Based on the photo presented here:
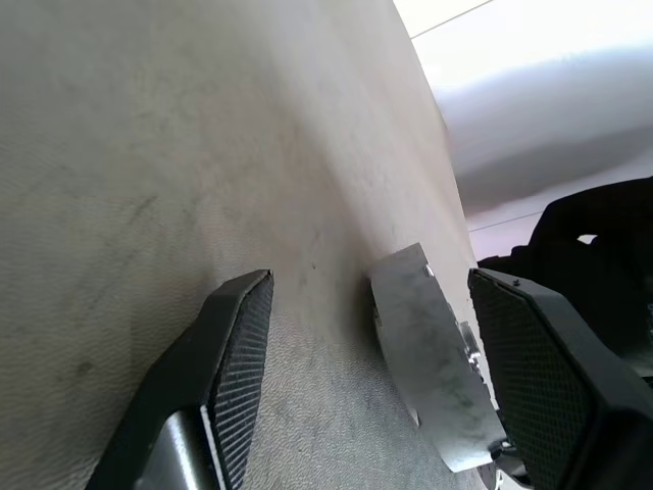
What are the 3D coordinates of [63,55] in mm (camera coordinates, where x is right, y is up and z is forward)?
(-49, 36, 74)

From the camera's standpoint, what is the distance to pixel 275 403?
9.8 centimetres

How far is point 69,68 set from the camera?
2.92 inches

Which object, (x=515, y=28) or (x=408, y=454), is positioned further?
(x=515, y=28)

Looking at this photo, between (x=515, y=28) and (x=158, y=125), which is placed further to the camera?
(x=515, y=28)

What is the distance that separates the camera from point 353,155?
214mm

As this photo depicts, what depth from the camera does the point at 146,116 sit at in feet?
0.29

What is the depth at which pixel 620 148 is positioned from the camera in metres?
0.86

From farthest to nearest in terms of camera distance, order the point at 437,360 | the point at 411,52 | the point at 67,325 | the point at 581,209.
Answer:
the point at 581,209
the point at 411,52
the point at 437,360
the point at 67,325

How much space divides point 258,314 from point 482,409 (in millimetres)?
88

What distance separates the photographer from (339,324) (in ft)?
0.47

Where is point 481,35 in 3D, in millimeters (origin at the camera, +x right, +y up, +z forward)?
(233, 324, 605)

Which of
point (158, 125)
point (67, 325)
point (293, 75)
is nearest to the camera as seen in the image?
point (67, 325)

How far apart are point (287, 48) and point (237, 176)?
0.09 metres

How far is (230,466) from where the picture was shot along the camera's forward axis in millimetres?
67

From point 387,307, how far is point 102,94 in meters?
0.11

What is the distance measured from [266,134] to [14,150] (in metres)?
0.08

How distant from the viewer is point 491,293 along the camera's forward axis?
0.10 meters

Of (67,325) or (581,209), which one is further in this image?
(581,209)

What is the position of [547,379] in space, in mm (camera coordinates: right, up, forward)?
(37, -23, 68)

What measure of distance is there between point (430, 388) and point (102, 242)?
4.45 inches

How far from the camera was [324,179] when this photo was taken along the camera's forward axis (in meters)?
0.17

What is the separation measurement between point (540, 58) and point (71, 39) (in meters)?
0.75
